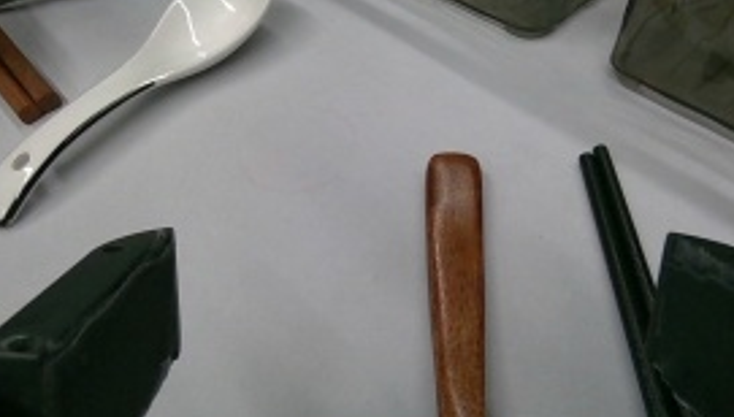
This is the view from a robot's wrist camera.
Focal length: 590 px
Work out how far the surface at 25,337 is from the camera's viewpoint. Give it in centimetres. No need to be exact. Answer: Approximately 6 centimetres.
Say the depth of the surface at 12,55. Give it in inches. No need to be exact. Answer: Approximately 9 inches.
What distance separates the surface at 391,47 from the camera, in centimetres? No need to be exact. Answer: Approximately 22 centimetres.
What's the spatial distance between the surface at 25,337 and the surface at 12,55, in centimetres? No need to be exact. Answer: Approximately 20 centimetres.
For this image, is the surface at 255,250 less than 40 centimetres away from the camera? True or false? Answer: True.
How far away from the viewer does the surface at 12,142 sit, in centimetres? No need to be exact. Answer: Approximately 20 centimetres.
